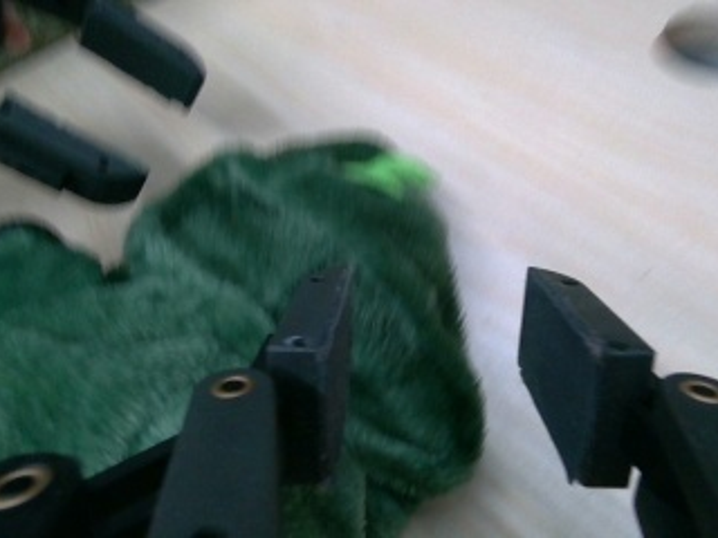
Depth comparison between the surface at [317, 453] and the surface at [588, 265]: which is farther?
the surface at [588, 265]
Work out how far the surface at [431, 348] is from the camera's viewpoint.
12.7 cm
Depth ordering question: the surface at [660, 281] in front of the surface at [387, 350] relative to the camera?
nope
